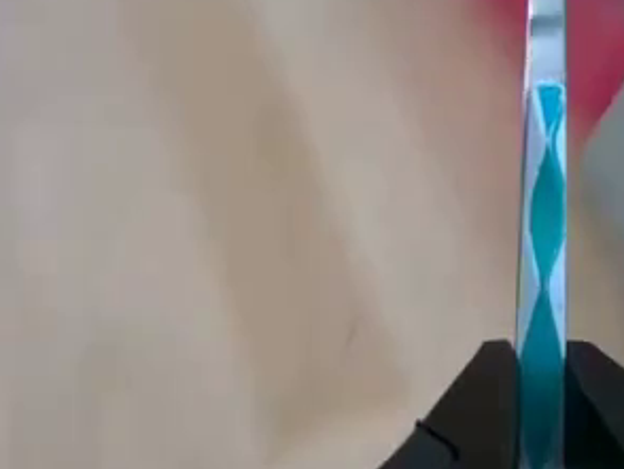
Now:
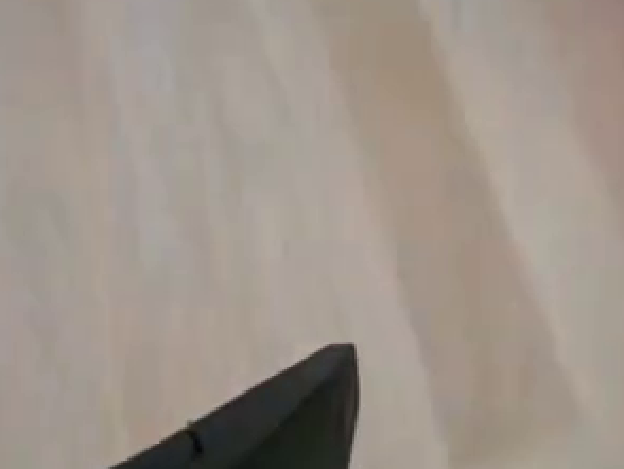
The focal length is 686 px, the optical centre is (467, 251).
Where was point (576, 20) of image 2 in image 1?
[397, 2]
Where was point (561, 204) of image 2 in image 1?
[383, 171]
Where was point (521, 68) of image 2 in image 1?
[341, 39]
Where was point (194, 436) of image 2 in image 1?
on the gripper
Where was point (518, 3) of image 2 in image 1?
out of view
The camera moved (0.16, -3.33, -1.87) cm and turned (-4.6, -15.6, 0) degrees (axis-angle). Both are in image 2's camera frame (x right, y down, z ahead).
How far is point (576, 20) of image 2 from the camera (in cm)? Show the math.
In image 1: (397, 2)
Lens distortion: small
Without the rotation = (397, 2) rotated by (4.6, 15.6, 0) degrees = (586, -65)
Shift in y = -65 - 20 = -85 px
Pixels from centre = -65 - 251 = -316 px
Depth = (focal length * move down - pixels from centre * move ahead) / shift = (686 * (-3.33) - (-316) * (-1.87)) / (-85) = (-2284.38 - 590.92) / (-85) = -2875.3 / (-85) = 33.8 cm
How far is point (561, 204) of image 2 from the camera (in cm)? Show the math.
In image 1: (383, 171)
Lens distortion: small
Without the rotation = (383, 171) rotated by (4.6, 15.6, 0) degrees = (571, 114)
Shift in y = 114 - 204 = -90 px
Pixels from centre = 114 - 251 = -137 px
Depth = (focal length * move down - pixels from centre * move ahead) / shift = (686 * (-3.33) - (-137) * (-1.87)) / (-90) = (-2284.38 - 256.19) / (-90) = -2540.57 / (-90) = 28.2 cm
